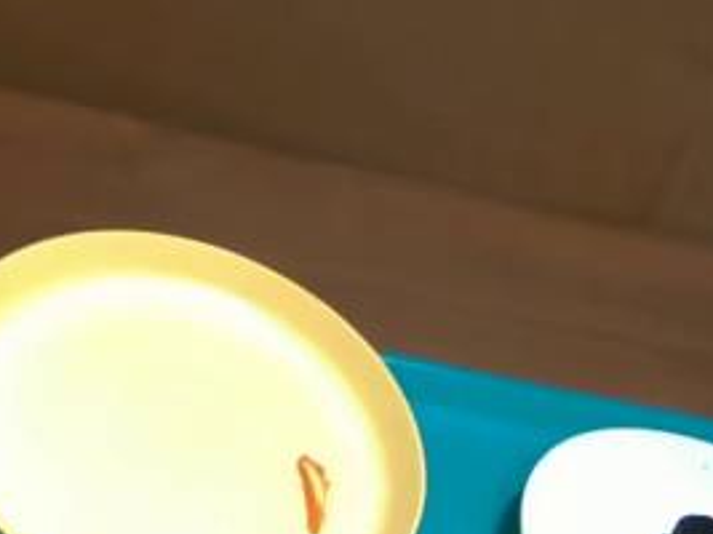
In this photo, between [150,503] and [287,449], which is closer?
[150,503]

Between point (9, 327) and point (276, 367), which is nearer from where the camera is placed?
point (9, 327)

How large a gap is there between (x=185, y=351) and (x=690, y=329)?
13.36 inches

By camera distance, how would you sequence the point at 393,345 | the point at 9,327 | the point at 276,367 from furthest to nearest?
the point at 393,345 > the point at 276,367 > the point at 9,327

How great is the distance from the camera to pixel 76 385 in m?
0.325

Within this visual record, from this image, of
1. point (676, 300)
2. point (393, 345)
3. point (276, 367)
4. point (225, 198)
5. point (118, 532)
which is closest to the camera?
point (118, 532)

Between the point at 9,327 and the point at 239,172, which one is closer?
the point at 9,327

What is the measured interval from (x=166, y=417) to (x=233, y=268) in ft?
0.264

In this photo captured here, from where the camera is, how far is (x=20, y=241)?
42.6cm

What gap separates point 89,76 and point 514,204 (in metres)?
0.320

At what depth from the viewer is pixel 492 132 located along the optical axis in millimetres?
632

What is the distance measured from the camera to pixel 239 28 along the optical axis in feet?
1.893

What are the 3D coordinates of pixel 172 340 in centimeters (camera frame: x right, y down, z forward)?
(-7.8, 3.1, 36.0)

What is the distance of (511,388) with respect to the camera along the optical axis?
41.8cm

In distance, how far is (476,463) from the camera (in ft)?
1.261

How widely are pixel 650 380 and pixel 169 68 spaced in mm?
362

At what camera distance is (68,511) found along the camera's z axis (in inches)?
11.16

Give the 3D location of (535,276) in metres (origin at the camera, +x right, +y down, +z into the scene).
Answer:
(0.108, 0.006, 0.560)

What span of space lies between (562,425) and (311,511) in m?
0.151

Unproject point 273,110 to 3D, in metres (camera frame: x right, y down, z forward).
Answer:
(-0.060, -0.111, 0.611)

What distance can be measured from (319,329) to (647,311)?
0.269 metres

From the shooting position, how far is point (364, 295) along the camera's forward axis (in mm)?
480

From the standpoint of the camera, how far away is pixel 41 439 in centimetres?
30.1
